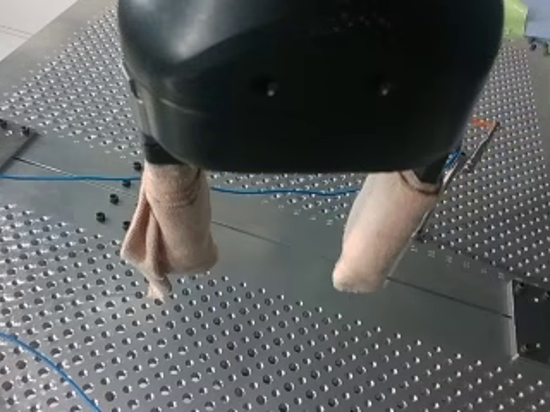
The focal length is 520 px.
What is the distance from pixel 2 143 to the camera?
0.595m

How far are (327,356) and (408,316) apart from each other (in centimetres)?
10.3

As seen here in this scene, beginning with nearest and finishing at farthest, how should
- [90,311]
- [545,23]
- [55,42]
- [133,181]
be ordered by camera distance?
[90,311] → [133,181] → [55,42] → [545,23]

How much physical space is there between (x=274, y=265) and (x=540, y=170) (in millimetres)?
437

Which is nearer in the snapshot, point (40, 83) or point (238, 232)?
point (238, 232)

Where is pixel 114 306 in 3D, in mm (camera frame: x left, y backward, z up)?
(150, -480, -94)

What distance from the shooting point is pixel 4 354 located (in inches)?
16.89

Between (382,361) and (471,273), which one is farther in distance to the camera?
(471,273)

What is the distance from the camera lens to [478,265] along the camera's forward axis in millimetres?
604

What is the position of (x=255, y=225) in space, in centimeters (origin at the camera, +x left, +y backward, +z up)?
(2.2, -58.4, -2.2)

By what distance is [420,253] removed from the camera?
1.969 feet

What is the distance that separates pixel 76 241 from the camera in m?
0.524

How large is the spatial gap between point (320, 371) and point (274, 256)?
13.5 centimetres

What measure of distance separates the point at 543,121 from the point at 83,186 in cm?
70.1

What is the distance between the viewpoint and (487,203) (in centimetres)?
68.3

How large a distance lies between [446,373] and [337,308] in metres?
0.116

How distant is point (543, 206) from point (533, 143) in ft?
0.468

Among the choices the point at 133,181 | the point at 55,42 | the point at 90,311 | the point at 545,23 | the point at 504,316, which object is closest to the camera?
the point at 90,311

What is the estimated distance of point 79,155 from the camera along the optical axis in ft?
2.004

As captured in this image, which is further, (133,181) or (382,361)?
(133,181)

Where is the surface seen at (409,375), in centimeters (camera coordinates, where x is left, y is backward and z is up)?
(-12.5, -48.8, -15.8)

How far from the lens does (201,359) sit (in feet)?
1.505

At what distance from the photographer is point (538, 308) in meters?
0.568
